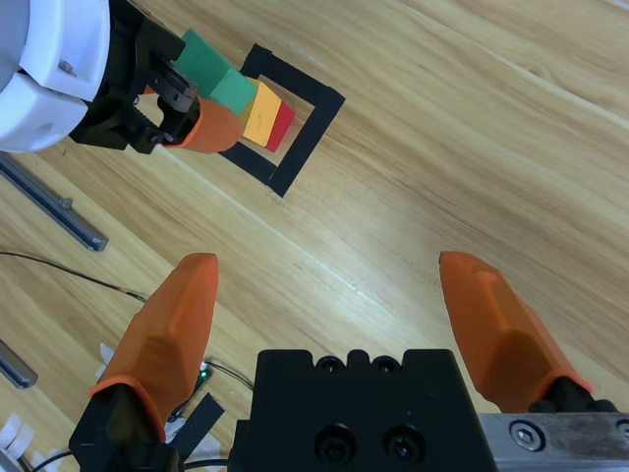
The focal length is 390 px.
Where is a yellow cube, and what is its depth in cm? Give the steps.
Location: (258, 117)
Edges: (251, 141), (266, 86)
Span in the image = √((266 − 251)² + (141 − 86)²) = 57 px
Actual span ≈ 4.0 cm
Distance from the camera = focal length × actual span / span in the image = 390 × 4.0 / 57 = 27.4 cm
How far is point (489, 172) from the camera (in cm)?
30.2
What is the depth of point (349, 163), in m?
0.332
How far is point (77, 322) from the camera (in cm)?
41.8
